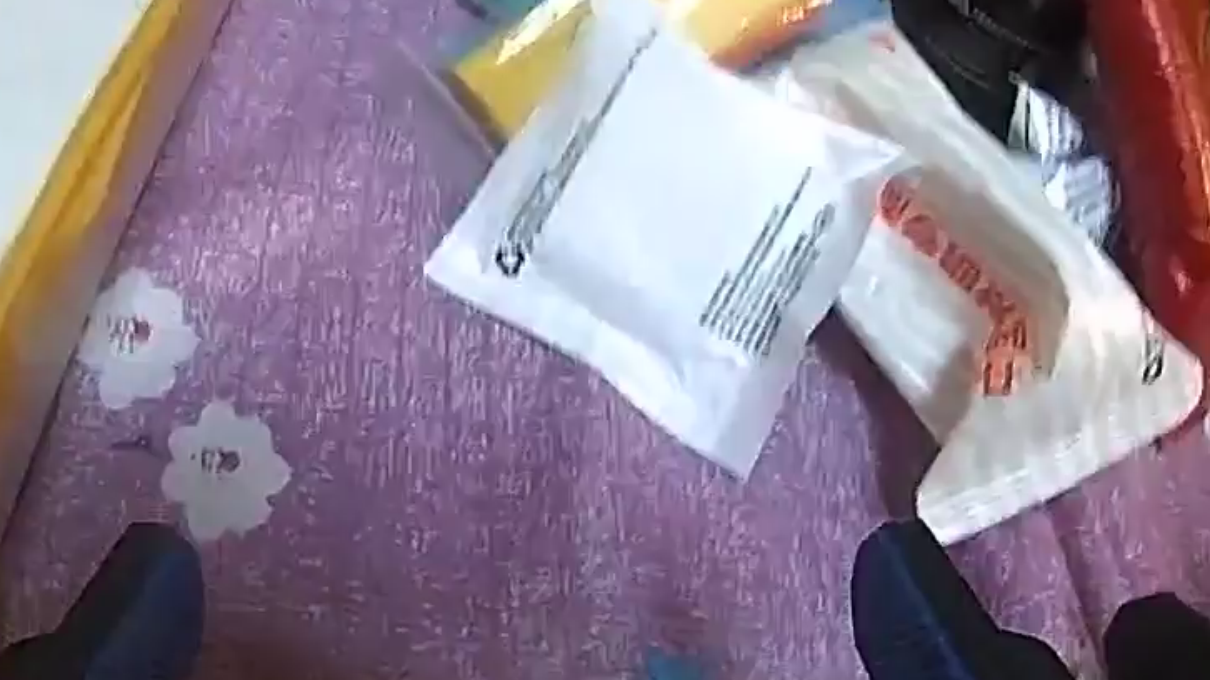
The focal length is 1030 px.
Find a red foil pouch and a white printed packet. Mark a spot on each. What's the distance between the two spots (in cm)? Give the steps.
Red foil pouch: pixel (1180, 155), depth ≈ 20.8 cm
White printed packet: pixel (672, 224), depth ≈ 19.7 cm
Difference in the image plane ≈ 12.8 cm
Depth difference = 20.8 − 19.7 = 1.1 cm
Total distance = √(difference in the image plane² + depth difference²) = √(12.8² + 1.1²) = 12.8 cm
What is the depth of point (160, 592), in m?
0.10
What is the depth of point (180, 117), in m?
0.22
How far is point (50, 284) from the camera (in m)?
0.14
